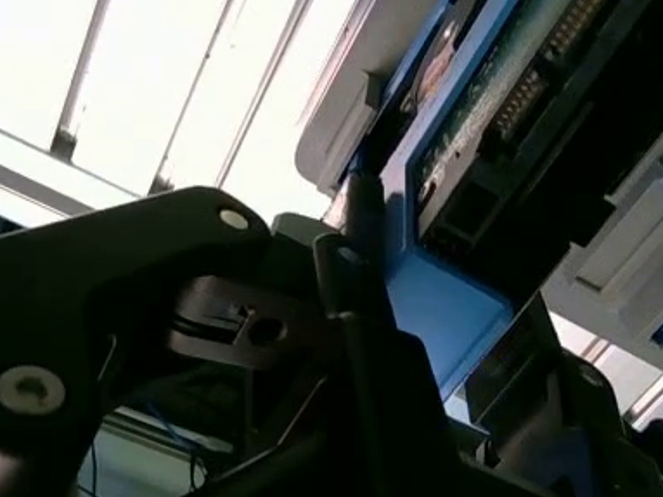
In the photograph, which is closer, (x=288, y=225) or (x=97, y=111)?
(x=288, y=225)

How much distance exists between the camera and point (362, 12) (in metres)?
0.245

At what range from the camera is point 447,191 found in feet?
0.368

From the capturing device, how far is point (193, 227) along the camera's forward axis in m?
0.102

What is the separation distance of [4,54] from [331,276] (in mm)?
210

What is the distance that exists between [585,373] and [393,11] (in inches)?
6.23

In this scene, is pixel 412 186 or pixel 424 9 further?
pixel 424 9

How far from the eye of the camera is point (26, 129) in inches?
10.82

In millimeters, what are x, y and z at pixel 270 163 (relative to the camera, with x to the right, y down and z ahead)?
(-23, -33, 273)

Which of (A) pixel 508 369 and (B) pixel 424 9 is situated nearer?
(A) pixel 508 369

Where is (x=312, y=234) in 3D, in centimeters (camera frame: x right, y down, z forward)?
(-0.3, -0.2, 12.9)

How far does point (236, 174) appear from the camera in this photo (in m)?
0.276

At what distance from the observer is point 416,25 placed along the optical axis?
236mm

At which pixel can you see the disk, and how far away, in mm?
(554, 12), 96 mm

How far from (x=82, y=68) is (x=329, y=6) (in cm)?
9.4

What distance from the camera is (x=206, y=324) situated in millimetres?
103

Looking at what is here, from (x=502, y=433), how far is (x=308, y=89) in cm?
17.0

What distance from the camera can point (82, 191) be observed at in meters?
0.287
